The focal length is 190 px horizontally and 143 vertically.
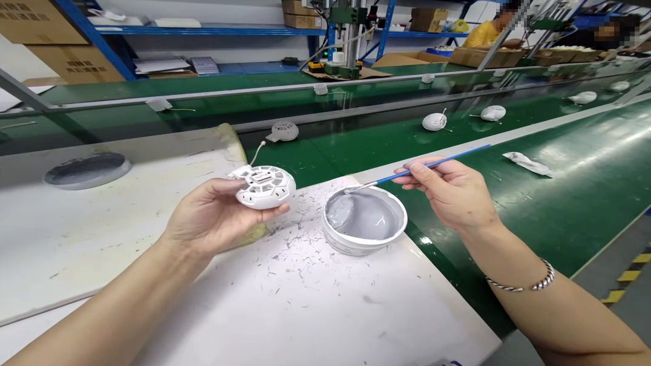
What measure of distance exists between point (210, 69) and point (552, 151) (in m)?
2.534

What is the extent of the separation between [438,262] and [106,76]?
2511 millimetres

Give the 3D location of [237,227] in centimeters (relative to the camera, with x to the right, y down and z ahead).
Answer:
(-9.0, 6.0, 20.9)

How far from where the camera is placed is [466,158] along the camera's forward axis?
435mm

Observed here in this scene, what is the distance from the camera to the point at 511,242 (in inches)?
6.99

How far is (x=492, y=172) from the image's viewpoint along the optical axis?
0.404 meters

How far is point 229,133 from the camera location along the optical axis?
44.6cm

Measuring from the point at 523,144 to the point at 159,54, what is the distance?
9.660ft

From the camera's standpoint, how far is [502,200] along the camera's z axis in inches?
13.72

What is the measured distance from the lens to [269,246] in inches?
11.29

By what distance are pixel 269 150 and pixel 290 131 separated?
0.084 m

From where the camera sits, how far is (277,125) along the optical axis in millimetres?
455

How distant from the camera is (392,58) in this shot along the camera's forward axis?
4.857 ft

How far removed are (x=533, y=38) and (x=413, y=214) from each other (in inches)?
81.36

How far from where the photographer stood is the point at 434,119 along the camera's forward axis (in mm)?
499

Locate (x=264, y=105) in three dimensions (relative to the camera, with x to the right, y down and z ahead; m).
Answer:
(-0.602, -1.020, 1.848)

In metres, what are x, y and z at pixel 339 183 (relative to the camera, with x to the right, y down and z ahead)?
(0.028, -0.001, 0.362)
